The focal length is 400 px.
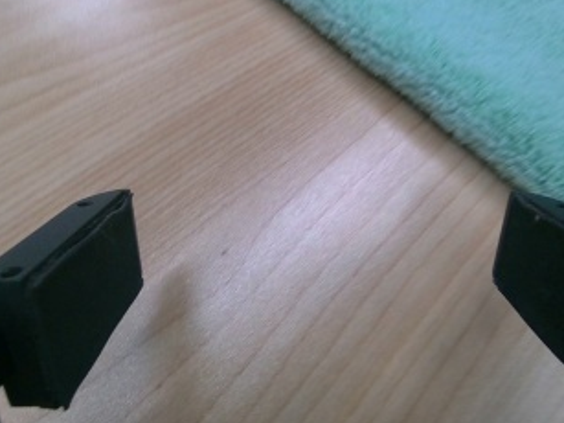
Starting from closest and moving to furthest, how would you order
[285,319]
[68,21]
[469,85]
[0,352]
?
1. [0,352]
2. [285,319]
3. [469,85]
4. [68,21]

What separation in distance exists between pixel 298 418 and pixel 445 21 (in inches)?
5.77

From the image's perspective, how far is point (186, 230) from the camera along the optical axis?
0.125m

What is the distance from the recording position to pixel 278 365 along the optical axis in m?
0.109

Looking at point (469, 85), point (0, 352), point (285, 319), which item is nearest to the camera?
point (0, 352)

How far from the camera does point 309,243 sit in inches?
4.84

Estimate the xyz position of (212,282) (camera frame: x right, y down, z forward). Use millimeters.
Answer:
(-20, 21, 118)

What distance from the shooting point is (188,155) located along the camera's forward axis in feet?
0.445

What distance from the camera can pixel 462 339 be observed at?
0.111 metres

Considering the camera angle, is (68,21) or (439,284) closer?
(439,284)

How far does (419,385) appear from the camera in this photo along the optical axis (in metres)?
0.107

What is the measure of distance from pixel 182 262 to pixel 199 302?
0.53 inches

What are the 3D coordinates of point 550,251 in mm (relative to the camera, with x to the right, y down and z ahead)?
(54, 8, 78)

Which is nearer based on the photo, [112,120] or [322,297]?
[322,297]

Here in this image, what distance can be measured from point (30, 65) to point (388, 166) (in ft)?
0.451

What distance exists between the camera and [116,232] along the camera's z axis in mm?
85

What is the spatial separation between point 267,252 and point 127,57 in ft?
0.311

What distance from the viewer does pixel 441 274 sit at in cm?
11.9

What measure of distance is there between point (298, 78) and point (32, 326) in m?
0.119

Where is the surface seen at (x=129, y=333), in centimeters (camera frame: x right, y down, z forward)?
(-4.2, 3.4, 11.2)

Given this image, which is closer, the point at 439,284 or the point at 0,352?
the point at 0,352

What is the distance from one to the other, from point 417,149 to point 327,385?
0.082 meters

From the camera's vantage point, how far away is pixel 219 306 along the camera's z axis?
11.5 centimetres
